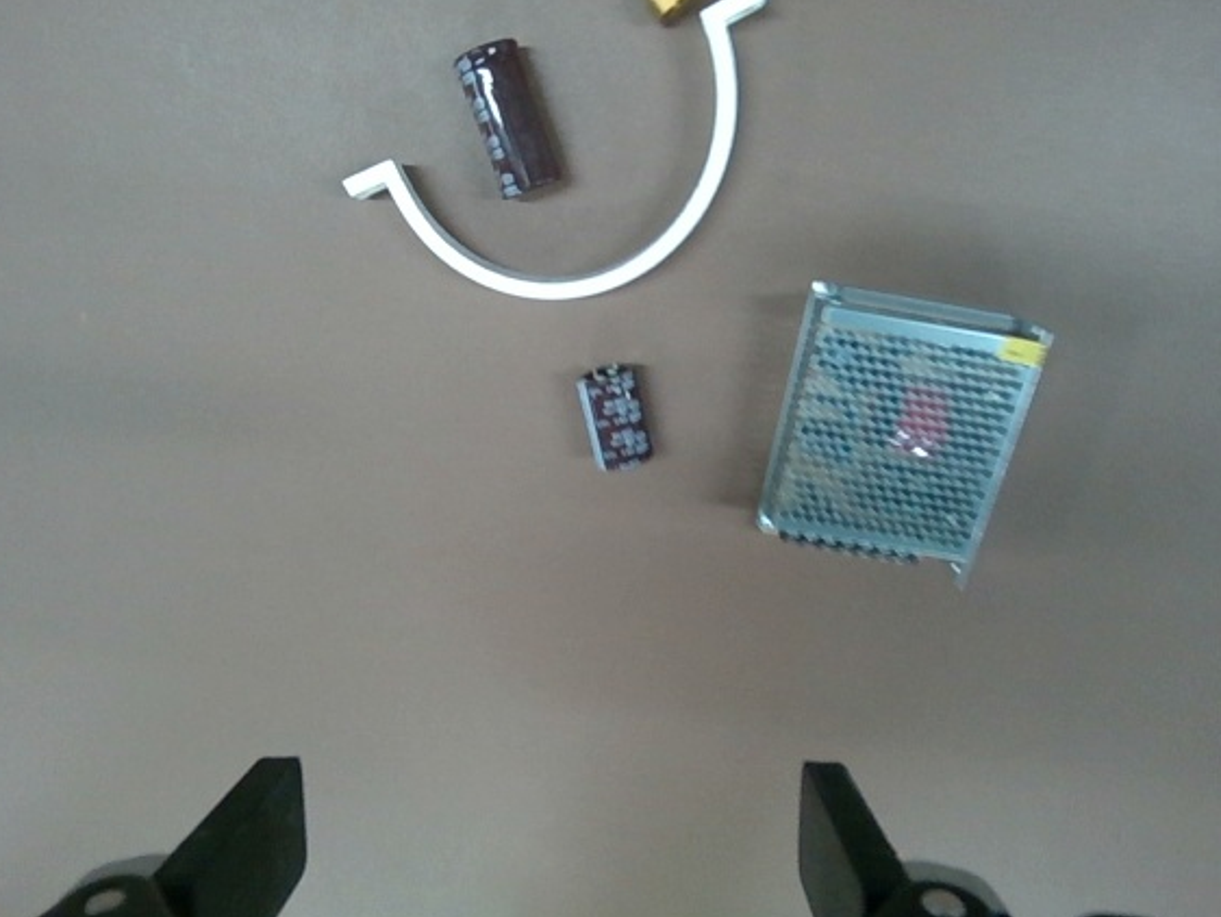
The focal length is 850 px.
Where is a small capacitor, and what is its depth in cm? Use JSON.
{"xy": [498, 88], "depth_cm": 35.8}
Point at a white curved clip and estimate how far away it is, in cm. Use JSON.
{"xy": [720, 16], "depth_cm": 34.3}
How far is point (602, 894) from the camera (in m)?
0.55
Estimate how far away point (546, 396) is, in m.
0.43
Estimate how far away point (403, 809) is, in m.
0.54
